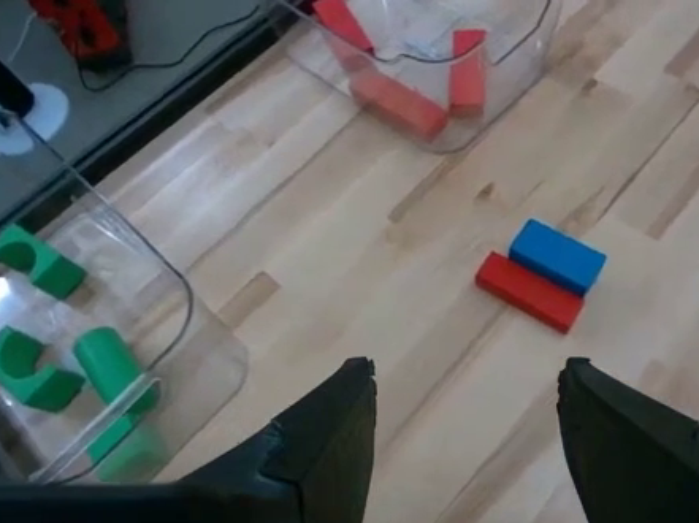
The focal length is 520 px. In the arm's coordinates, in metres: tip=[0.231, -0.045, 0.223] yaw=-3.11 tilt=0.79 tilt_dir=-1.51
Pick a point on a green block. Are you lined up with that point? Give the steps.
Green block: pixel (16, 248)
Spot straight below the gripper: (452, 479)
Gap right in the image: about -0.335 m
Gap up in the image: about 0.170 m
Image right, in the arm's axes = (cos(yaw), sin(yaw)) = (cos(-3.11), sin(-3.11)) = (-1.000, -0.032)
Image up, in the arm's axes = (-sin(yaw), cos(yaw)) = (0.032, -1.000)
Move = gap right * image right + gap up * image up = -0.335 * (-1.000, -0.032) + 0.170 * (0.032, -1.000) = (0.340, -0.159) m
Target = tip + move = (0.231, -0.045) + (0.340, -0.159) = (0.571, -0.204) m
Distance to move = sqrt(0.340^2 + (-0.159)^2) = 0.375 m
Lined up (within 0.02 m)? 0.375 >= 0.02, so no
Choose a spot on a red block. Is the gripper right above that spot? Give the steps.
Red block: pixel (523, 290)
Spot straight below the gripper: (452, 479)
Gap right in the image: about 0.053 m
Gap up in the image: about 0.121 m
Image right, in the arm's axes = (cos(yaw), sin(yaw)) = (cos(-3.11), sin(-3.11)) = (-1.000, -0.032)
Image up, in the arm's axes = (-sin(yaw), cos(yaw)) = (0.032, -1.000)
Move = gap right * image right + gap up * image up = 0.053 * (-1.000, -0.032) + 0.121 * (0.032, -1.000) = (-0.049, -0.123) m
Target = tip + move = (0.231, -0.045) + (-0.049, -0.123) = (0.182, -0.168) m
Distance to move = sqrt((-0.049)^2 + (-0.123)^2) = 0.132 m
Lined up (within 0.02 m)? 0.132 >= 0.02, so no
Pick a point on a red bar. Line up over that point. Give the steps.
Red bar: pixel (401, 105)
Spot straight below the gripper: (452, 479)
Gap right in the image: about -0.035 m
Gap up in the image: about 0.292 m
Image right, in the arm's axes = (cos(yaw), sin(yaw)) = (cos(-3.11), sin(-3.11)) = (-1.000, -0.032)
Image up, in the arm's axes = (-sin(yaw), cos(yaw)) = (0.032, -1.000)
Move = gap right * image right + gap up * image up = -0.035 * (-1.000, -0.032) + 0.292 * (0.032, -1.000) = (0.044, -0.291) m
Target = tip + move = (0.231, -0.045) + (0.044, -0.291) = (0.275, -0.336) m
Distance to move = sqrt(0.044^2 + (-0.291)^2) = 0.294 m
Already lined up (within 0.02 m)? 0.294 >= 0.02, so no
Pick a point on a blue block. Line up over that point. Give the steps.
Blue block: pixel (552, 254)
Spot straight below the gripper: (452, 479)
Gap right in the image: about 0.072 m
Gap up in the image: about 0.142 m
Image right, in the arm's axes = (cos(yaw), sin(yaw)) = (cos(-3.11), sin(-3.11)) = (-1.000, -0.032)
Image up, in the arm's axes = (-sin(yaw), cos(yaw)) = (0.032, -1.000)
Move = gap right * image right + gap up * image up = 0.072 * (-1.000, -0.032) + 0.142 * (0.032, -1.000) = (-0.067, -0.144) m
Target = tip + move = (0.231, -0.045) + (-0.067, -0.144) = (0.164, -0.189) m
Distance to move = sqrt((-0.067)^2 + (-0.144)^2) = 0.159 m
Already lined up (within 0.02 m)? 0.159 >= 0.02, so no
